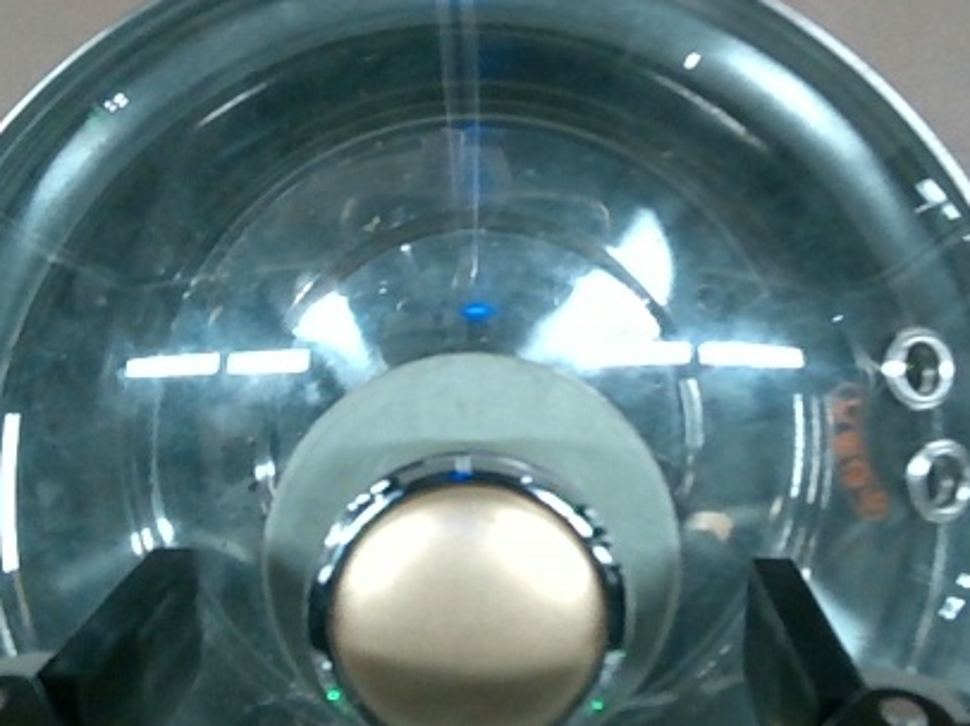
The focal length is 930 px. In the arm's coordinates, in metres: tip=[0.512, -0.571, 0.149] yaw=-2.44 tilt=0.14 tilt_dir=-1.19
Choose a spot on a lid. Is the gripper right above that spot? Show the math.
Lid: at (481, 280)
Where the gripper would land: (474, 606)
Gap right in the image ~ 0.003 m
Gap up in the image ~ 0.058 m
Image right, in the arm's axes = (cos(yaw), sin(yaw)) = (cos(-2.44), sin(-2.44)) = (-0.764, -0.645)
Image up, in the arm's axes = (-sin(yaw), cos(yaw)) = (0.645, -0.764)
Move = gap right * image right + gap up * image up = 0.003 * (-0.764, -0.645) + 0.058 * (0.645, -0.764) = (0.035, -0.046) m
Goal = tip + move = (0.512, -0.571) + (0.035, -0.046) = (0.547, -0.617) m
Length of the move = sqrt(0.035**2 + (-0.046)**2) = 0.058 m
Lined up (within 0.02 m)? 0.058 >= 0.02, so no
